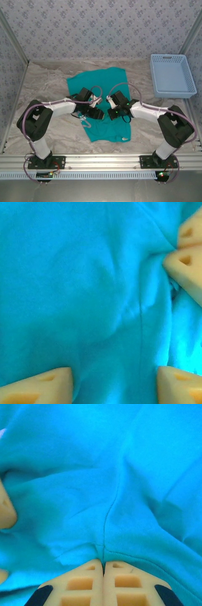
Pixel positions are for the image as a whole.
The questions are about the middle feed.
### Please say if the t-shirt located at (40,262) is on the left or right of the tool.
left

